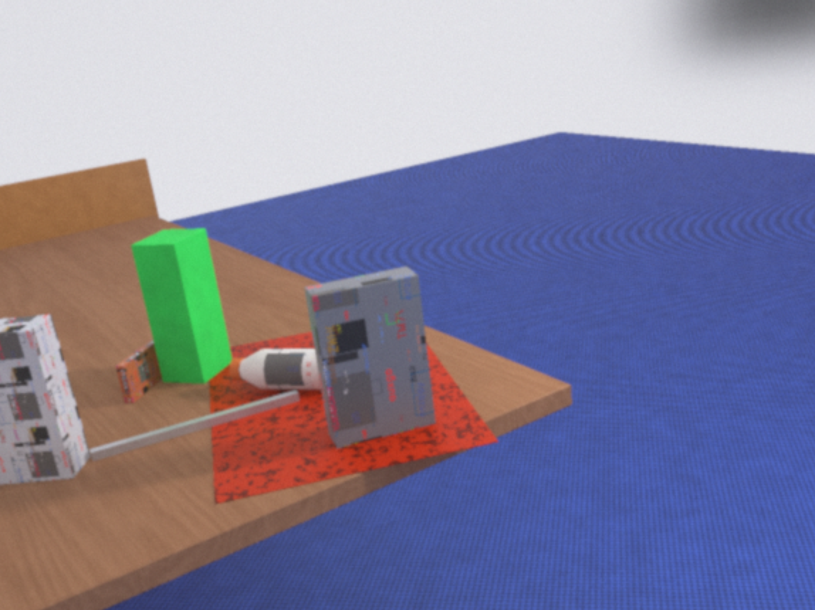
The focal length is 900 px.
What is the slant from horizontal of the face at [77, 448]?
90°
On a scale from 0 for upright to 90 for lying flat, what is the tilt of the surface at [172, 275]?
1°
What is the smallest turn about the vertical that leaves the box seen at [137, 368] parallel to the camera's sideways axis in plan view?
76°
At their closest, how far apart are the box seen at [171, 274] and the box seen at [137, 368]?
1 cm
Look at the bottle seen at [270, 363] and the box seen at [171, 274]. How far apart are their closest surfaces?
5 cm
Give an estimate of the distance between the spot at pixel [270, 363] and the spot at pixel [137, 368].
19 cm
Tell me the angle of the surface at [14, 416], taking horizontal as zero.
90°
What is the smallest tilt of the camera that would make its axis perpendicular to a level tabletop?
71°
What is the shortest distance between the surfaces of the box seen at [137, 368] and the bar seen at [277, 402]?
13 cm
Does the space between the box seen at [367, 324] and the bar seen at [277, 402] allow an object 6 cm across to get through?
Yes
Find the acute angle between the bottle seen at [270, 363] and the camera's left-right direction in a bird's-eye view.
15°
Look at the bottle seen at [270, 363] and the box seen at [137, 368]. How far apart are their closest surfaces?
13 cm
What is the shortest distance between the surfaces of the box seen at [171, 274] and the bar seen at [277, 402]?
13 cm
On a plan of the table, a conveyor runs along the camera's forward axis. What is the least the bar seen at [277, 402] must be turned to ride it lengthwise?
67°
